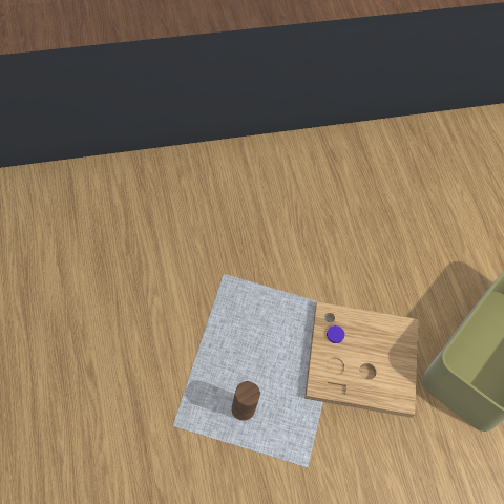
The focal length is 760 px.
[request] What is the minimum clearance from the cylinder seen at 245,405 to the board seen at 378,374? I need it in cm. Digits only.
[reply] 8
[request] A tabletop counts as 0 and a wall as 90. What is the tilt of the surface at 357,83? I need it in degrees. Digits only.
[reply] 90
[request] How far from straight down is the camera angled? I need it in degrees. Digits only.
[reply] 30
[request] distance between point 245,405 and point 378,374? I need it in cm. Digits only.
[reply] 24
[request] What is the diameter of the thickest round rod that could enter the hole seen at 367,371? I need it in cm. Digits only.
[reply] 3
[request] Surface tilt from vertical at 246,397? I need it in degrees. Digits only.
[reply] 89
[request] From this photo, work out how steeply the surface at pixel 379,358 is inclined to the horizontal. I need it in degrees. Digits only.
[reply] 0
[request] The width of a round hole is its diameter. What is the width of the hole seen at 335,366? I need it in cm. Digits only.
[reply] 3
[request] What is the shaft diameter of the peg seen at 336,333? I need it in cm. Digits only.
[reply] 3
